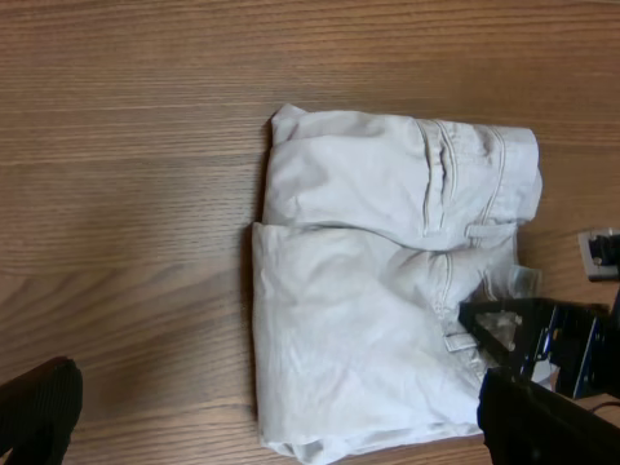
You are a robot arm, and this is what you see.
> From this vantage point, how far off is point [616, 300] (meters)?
~0.327 m
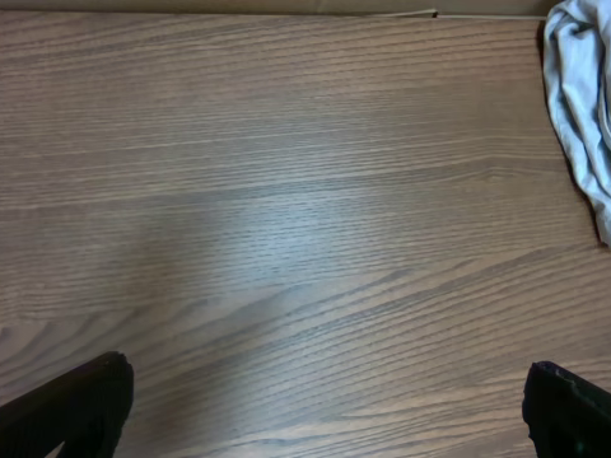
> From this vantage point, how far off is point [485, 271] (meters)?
~0.407 m
